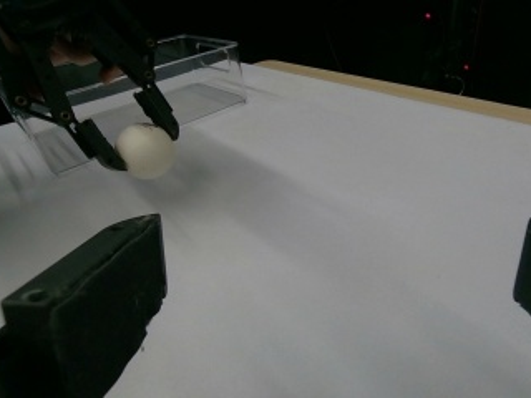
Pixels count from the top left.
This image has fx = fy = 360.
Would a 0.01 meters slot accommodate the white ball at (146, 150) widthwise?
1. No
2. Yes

1

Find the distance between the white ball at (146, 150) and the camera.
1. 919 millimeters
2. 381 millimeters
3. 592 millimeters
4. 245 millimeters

4

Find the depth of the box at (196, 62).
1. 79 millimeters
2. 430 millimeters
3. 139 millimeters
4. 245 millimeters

2

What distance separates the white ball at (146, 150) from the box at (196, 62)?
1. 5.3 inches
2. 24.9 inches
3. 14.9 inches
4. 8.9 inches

4

